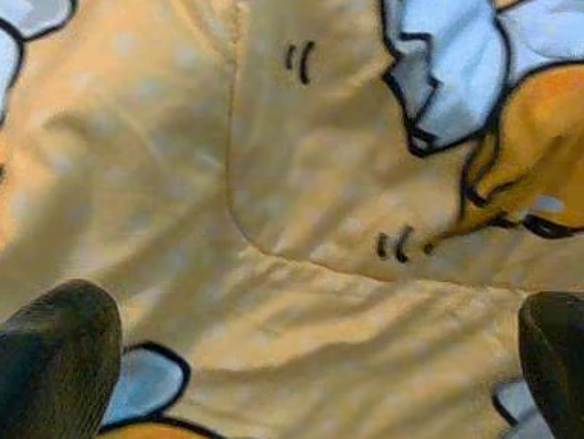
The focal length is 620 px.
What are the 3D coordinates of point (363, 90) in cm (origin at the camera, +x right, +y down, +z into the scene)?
(4.2, -7.6, 37.0)

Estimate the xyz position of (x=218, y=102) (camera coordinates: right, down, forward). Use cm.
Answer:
(-4.1, -6.5, 34.7)

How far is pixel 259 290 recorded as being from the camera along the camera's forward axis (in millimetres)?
365

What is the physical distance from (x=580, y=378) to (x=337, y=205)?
319mm

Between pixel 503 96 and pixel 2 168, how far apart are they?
27.7cm

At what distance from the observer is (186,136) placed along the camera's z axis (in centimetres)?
33.3

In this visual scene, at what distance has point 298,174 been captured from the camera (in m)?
0.392

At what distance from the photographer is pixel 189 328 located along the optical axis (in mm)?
350

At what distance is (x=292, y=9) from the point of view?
354 millimetres

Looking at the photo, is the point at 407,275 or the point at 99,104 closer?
the point at 99,104

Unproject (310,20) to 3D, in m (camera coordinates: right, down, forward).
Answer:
(0.010, -0.113, 0.357)

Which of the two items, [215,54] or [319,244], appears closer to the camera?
[215,54]

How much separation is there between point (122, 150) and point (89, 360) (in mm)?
233

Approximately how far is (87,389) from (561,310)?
7.2 centimetres

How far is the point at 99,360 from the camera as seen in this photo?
0.309 feet

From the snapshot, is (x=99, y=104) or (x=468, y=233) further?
(x=468, y=233)

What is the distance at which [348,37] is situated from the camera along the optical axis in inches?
14.20

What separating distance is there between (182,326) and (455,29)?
23.0 centimetres

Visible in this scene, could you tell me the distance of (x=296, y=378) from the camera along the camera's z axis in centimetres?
37.3

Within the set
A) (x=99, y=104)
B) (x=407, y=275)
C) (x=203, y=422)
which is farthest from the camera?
(x=407, y=275)

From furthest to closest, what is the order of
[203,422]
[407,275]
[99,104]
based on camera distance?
[407,275]
[203,422]
[99,104]

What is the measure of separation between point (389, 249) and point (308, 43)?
0.449 feet

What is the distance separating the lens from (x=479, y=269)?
413mm
